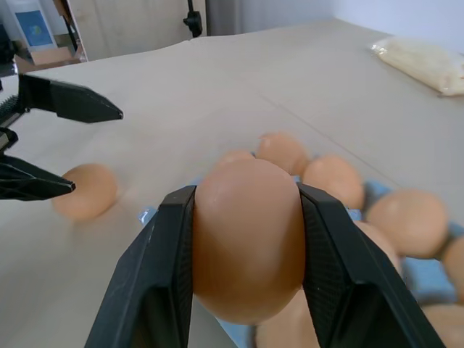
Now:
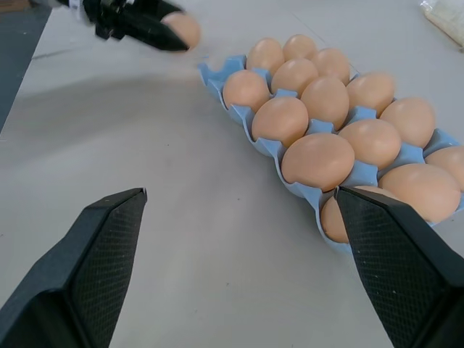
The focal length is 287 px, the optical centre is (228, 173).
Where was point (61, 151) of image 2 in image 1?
out of view
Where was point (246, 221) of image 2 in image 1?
out of view
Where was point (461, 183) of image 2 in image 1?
out of view
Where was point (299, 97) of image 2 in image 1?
hidden
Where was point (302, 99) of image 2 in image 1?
hidden
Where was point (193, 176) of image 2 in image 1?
out of view
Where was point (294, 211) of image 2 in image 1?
out of view
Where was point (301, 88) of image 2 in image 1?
hidden
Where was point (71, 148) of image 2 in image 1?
out of view
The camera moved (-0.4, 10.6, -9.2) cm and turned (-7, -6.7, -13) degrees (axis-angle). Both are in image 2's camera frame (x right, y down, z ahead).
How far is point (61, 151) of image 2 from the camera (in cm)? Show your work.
Match in image 1: out of view, so can't triangulate
Estimated depth ≈ 24.9 cm
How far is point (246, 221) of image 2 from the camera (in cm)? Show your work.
Match in image 1: out of view, so can't triangulate
Estimated depth ≈ 19.9 cm
